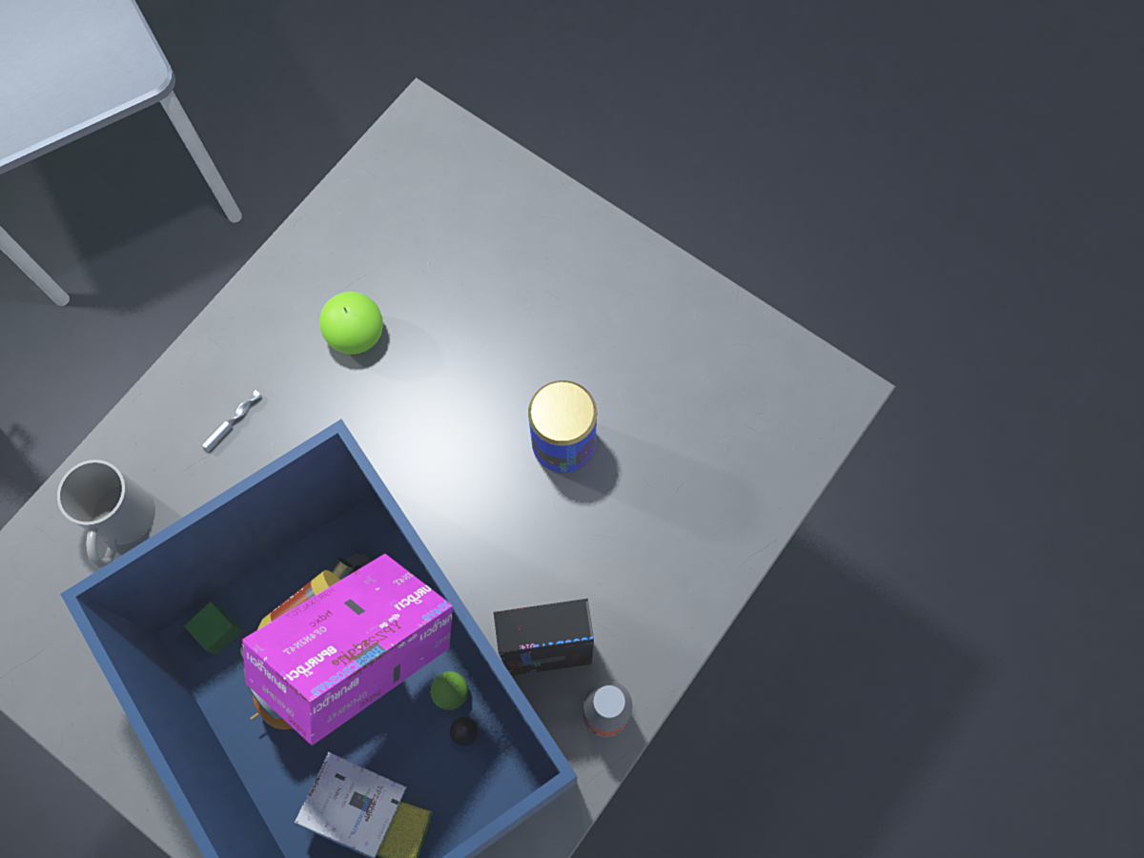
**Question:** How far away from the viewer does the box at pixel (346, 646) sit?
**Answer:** About 3.2 ft.

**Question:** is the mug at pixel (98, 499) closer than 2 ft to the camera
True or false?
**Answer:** False.

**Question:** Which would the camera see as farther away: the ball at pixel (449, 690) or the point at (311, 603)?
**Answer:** The ball at pixel (449, 690).

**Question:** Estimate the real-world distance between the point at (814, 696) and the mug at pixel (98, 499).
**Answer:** About 4.2 ft.

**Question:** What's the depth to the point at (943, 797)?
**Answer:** About 6.5 ft.

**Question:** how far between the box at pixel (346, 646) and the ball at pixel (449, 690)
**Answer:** About 0.8 ft.

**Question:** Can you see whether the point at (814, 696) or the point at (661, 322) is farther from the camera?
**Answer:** The point at (814, 696).

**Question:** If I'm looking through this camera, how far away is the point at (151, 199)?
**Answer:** About 7.8 ft.

